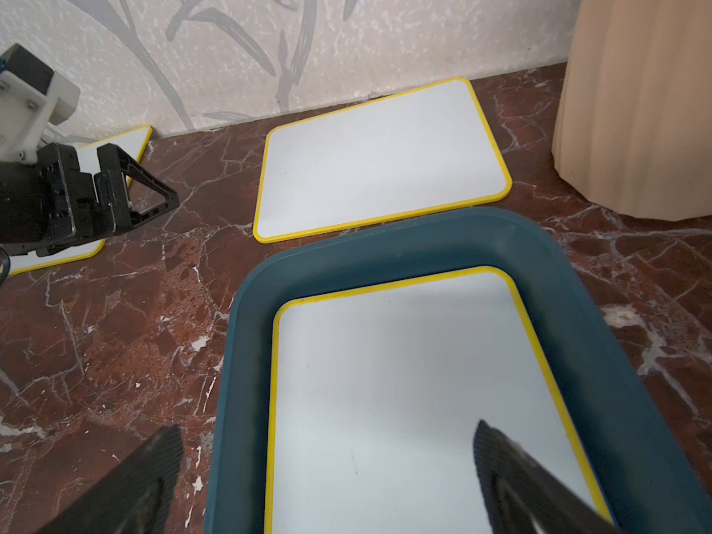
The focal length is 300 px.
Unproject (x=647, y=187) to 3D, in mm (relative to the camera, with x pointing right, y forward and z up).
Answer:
(227, 263, 58)

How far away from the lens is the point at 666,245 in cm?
28.3

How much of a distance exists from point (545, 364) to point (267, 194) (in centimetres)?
35.0

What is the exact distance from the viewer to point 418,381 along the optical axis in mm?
239

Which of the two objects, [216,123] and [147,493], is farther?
[216,123]

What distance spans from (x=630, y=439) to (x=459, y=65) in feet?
1.525

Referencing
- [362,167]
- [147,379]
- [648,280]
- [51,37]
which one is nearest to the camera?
[648,280]

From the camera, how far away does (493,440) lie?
8.9cm

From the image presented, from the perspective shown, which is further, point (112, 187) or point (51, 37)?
point (51, 37)

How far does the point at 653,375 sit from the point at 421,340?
161 mm

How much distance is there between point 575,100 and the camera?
0.269 metres

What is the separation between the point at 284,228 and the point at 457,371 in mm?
243

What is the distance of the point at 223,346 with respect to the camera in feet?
1.014

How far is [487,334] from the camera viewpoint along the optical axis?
0.814 ft

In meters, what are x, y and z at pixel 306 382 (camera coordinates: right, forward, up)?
(-0.044, 0.251, -0.092)

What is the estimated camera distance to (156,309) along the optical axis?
34.8 centimetres

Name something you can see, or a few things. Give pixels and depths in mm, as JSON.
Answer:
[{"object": "whiteboard", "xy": [393, 392], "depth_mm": 238}]

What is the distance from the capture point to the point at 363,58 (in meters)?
0.461
